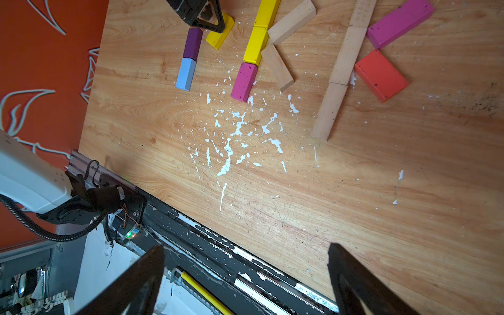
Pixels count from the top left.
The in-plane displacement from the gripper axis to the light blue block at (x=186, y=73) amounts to 133mm left and 62mm up.
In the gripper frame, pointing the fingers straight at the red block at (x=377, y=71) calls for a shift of 167mm right and 75mm up.
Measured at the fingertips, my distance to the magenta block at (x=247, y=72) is 285mm.
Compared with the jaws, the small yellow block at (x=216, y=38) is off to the left.
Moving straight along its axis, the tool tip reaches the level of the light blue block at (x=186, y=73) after 345mm.
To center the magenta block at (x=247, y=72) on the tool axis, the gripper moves 2mm left and 68mm up.
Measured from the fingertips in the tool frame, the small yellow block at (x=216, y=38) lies 66mm left, 123mm up and 349mm forward.
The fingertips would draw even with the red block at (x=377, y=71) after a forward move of 189mm.
